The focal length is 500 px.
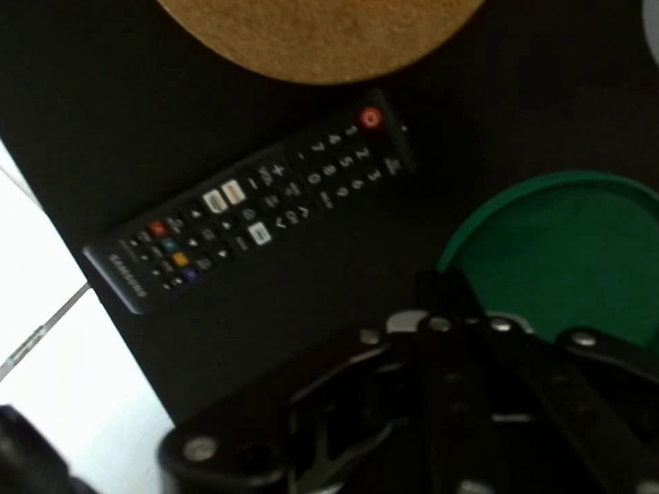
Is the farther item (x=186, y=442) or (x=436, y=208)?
(x=436, y=208)

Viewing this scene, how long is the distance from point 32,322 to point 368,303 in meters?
1.040

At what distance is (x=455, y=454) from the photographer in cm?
7.4

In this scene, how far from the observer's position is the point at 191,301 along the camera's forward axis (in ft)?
0.933

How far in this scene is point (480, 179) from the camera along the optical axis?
260 mm

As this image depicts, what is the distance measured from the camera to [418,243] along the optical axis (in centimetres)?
27.3

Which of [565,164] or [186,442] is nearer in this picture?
[186,442]

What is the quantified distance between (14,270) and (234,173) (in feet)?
3.276

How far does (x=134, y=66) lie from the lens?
23.8 centimetres

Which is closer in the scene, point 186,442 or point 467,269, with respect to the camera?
point 186,442

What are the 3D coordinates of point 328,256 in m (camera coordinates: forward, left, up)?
(0.275, 0.000, -0.005)

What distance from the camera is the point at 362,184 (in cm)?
24.7

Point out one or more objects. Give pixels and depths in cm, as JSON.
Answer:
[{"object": "green lid", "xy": [583, 254], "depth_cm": 18.3}, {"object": "cork mat", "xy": [322, 41], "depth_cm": 23.0}]

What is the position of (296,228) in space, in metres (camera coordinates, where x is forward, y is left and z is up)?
(0.256, 0.016, 0.009)

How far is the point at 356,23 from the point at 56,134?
0.504 feet

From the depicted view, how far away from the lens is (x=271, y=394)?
0.099 m

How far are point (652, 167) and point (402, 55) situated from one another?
0.481 feet

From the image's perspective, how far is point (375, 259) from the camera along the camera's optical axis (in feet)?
0.907
